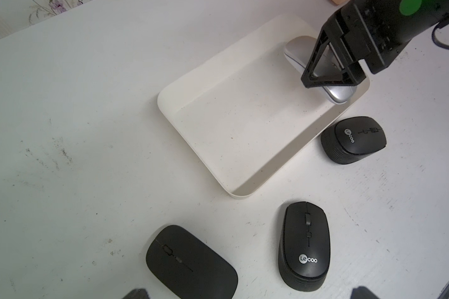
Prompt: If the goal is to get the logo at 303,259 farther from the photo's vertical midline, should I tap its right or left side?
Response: Left

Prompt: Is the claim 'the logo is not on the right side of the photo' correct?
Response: No

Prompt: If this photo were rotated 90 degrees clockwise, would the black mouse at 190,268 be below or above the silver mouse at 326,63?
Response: Above

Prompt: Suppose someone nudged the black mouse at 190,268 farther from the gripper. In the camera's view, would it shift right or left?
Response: Left

